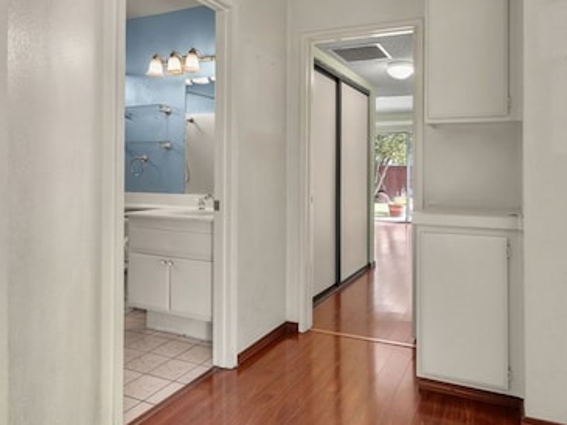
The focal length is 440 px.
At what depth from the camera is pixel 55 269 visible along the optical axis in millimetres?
1190

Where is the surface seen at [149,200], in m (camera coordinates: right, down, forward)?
(-1.11, -0.12, 3.87)

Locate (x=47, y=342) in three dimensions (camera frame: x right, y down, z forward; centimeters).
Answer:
(-55, 30, 114)

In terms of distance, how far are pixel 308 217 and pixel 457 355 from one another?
1380 mm

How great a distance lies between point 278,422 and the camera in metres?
2.19

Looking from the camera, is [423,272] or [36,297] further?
[423,272]

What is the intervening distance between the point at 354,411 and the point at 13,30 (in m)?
2.11

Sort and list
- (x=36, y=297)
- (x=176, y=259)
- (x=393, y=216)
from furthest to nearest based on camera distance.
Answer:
(x=393, y=216), (x=176, y=259), (x=36, y=297)

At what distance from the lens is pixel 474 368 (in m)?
2.26

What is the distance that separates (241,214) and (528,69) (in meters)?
1.78

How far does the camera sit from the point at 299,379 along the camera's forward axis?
2621 mm

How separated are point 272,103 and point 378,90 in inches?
173

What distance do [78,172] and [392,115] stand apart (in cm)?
856

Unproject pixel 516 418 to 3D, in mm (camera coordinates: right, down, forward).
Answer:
(1148, 998, 2134)

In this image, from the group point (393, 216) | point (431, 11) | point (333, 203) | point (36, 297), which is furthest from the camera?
point (393, 216)

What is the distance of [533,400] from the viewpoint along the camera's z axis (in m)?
2.00

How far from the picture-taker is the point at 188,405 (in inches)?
94.2

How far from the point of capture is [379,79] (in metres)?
5.95

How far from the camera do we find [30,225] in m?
1.01

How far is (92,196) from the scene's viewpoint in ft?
5.43

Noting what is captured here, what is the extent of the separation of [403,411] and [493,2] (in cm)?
219

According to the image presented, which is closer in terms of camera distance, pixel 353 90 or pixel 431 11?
pixel 431 11

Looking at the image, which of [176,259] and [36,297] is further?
[176,259]
